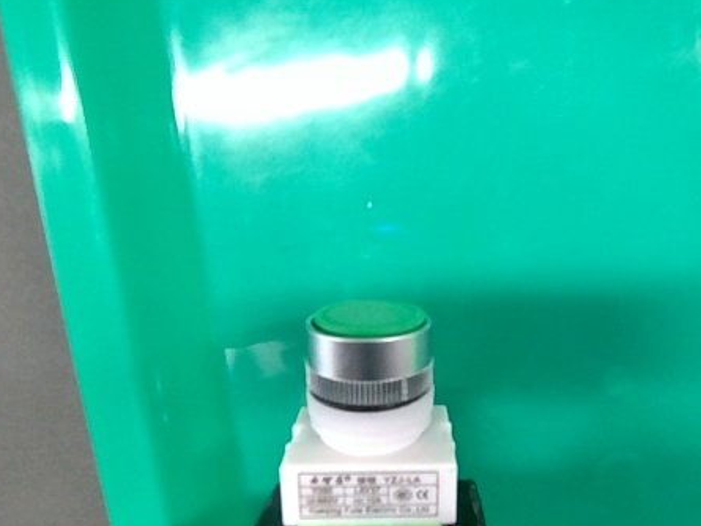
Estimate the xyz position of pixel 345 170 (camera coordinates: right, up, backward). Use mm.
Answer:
(-1, 24, -162)

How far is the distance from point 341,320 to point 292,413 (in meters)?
0.049

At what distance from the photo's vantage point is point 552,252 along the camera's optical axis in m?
0.159

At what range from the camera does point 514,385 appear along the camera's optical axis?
0.536 feet

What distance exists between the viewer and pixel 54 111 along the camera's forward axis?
0.465ft

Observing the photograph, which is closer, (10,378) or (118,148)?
(118,148)

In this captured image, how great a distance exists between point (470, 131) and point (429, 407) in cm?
7.2

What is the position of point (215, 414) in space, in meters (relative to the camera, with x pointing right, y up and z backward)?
(-0.036, -0.041, -0.167)

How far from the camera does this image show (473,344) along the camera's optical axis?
16.3 cm

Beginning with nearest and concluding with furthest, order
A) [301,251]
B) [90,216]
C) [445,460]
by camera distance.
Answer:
[445,460] < [90,216] < [301,251]

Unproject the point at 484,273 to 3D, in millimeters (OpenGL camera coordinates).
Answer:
(36, -3, -161)

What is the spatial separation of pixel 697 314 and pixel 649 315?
0.013 m

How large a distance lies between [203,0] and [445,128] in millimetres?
68

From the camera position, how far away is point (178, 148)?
0.164 meters

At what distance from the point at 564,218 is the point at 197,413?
10.9 cm

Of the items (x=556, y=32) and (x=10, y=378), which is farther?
(x=10, y=378)

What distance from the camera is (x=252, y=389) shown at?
0.557 feet

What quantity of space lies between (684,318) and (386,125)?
9.6cm

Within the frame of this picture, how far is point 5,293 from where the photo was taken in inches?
6.91

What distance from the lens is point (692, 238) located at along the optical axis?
15.5 centimetres

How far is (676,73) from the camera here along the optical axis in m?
0.152

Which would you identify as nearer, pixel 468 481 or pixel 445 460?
pixel 445 460

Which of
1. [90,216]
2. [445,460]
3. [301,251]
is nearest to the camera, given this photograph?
[445,460]
